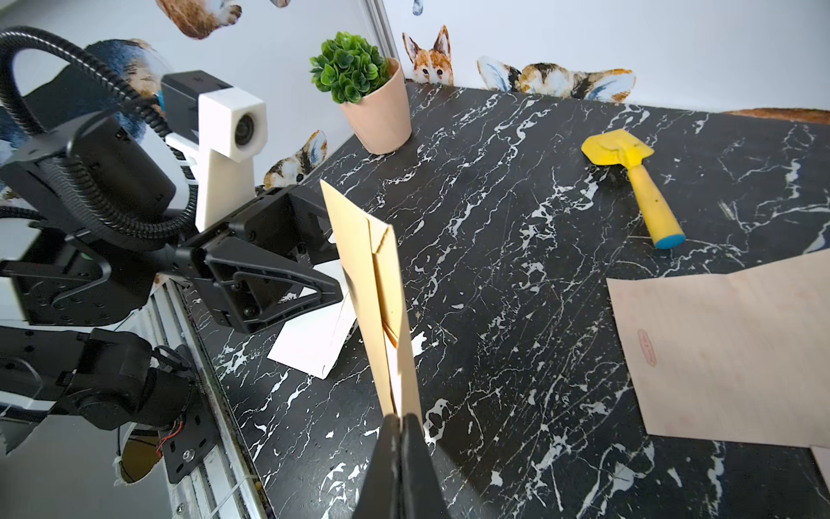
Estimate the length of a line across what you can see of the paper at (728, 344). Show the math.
Physical size ≈ 14.0 cm
Edges: (719, 274), (741, 441)
Size in pixels = √((741 − 719)² + (441 − 274)²) = 168 px
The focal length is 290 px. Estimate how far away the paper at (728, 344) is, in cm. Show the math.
Depth = focal length × physical size / size in pixels = 290 × 14.0 / 168 = 24.2 cm
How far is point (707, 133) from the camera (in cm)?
37.9
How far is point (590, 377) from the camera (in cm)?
27.8
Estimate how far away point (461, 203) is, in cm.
46.2
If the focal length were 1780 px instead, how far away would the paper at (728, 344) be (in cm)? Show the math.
Depth = focal length × physical size / size in pixels = 1780 × 14.0 / 168 = 148.3 cm
